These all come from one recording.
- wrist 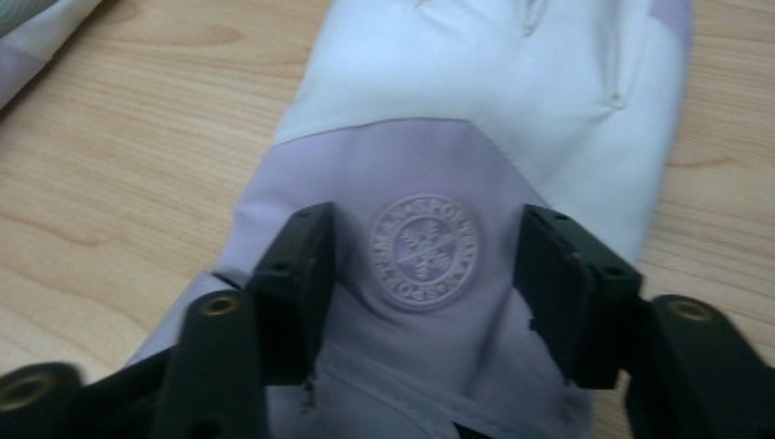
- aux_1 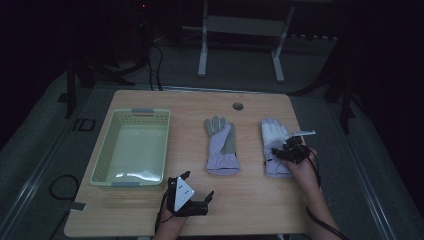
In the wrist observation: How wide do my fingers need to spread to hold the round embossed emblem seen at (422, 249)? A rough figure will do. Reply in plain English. The width across the round embossed emblem seen at (422, 249) works out to 3 cm.
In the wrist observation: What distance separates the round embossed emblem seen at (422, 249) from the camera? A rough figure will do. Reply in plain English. The distance from the camera to the round embossed emblem seen at (422, 249) is 10 cm.
